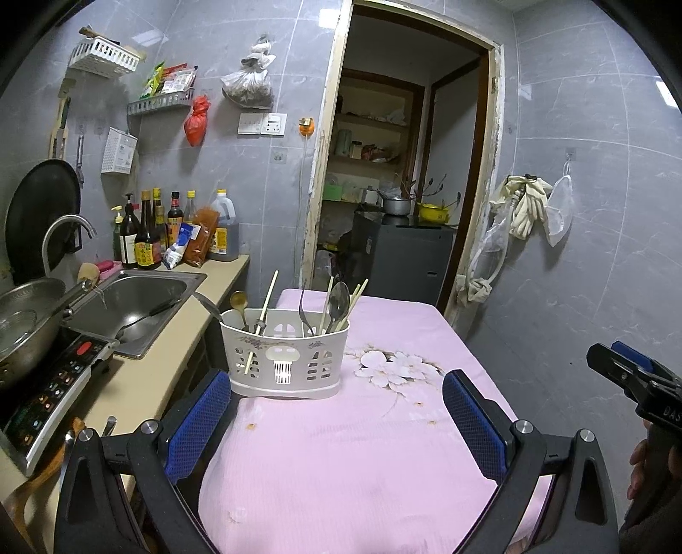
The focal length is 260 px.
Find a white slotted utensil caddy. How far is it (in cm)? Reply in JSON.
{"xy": [294, 364], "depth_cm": 36.2}
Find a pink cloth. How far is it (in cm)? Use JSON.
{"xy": [368, 468], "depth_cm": 28.8}
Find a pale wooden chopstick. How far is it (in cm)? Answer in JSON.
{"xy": [266, 306], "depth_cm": 39.5}
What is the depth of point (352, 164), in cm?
206.9
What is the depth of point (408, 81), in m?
1.628
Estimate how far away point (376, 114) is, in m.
1.878
